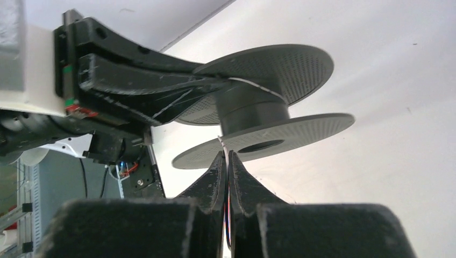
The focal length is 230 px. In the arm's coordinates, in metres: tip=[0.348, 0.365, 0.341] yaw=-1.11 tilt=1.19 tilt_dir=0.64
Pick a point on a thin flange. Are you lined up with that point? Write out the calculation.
Thin flange: pixel (271, 139)
Going straight down, the gripper lands at: (301, 178)
Gap right in the image ≈ 0.010 m (measured in the arm's xy plane; from this camera angle, the point appears left of the landing spot)
Gap up in the image ≈ 0.025 m
Image right, in the arm's axes = (cos(yaw), sin(yaw)) = (cos(-1.11), sin(-1.11)) = (0.445, -0.896)
Image up, in the arm's axes = (-sin(yaw), cos(yaw)) = (0.896, 0.445)
Move = gap right * image right + gap up * image up = 0.010 * (0.445, -0.896) + 0.025 * (0.896, 0.445) = (0.027, 0.002) m
Goal = tip + move = (0.348, 0.365) + (0.027, 0.002) = (0.375, 0.367) m
Length of the move = sqrt(0.027^2 + 0.002^2) = 0.027 m
Lined up (within 0.02 m)? 0.027 >= 0.02, so no
